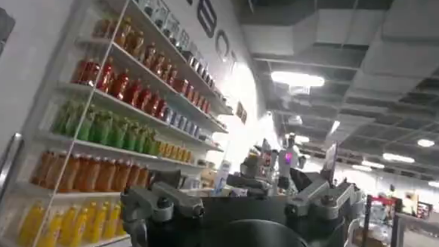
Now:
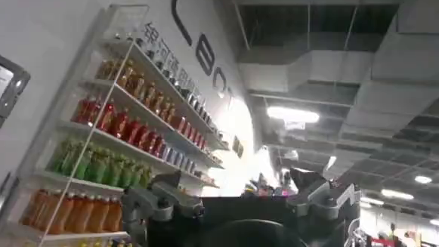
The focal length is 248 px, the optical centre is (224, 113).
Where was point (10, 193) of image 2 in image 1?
[17, 154]
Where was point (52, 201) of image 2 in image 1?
[58, 162]
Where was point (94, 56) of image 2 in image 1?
[89, 13]
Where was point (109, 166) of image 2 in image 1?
[113, 128]
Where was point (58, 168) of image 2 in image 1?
[61, 129]
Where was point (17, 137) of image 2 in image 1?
[16, 99]
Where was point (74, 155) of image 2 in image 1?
[76, 117]
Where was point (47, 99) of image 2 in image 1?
[44, 59]
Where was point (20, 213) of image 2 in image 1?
[28, 173]
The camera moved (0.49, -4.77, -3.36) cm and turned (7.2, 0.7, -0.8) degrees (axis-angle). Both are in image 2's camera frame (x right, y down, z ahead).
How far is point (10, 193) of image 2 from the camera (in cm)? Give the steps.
In image 1: (17, 154)
Lens distortion: small
With the camera's turn undone = (17, 154) rotated by (-7.2, -0.7, 0.8) degrees = (5, 184)
Shift in y = 184 - 193 = -9 px, too small to triangulate
Depth by eye ≈ 105.4 cm
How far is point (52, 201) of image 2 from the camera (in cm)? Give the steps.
In image 1: (58, 162)
Lens distortion: small
With the camera's turn undone = (58, 162) rotated by (-7.2, -0.7, 0.8) degrees = (47, 193)
Shift in y = 193 - 201 = -8 px, too small to triangulate
Depth by eye ≈ 107.2 cm
